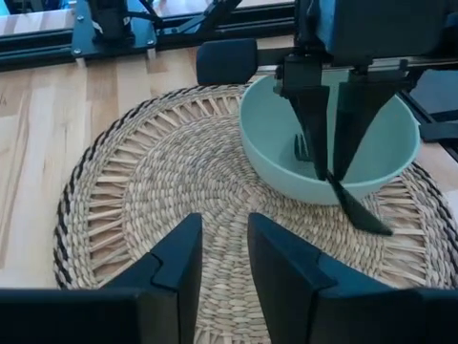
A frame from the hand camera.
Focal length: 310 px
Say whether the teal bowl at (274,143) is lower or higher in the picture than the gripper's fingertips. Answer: Higher.
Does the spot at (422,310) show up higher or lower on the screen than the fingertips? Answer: Lower.
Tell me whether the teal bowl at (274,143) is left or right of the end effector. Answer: Right.
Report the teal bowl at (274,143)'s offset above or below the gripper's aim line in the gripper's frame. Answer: 2.4 centimeters down.
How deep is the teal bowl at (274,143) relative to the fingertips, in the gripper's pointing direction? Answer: 22.0 centimeters.
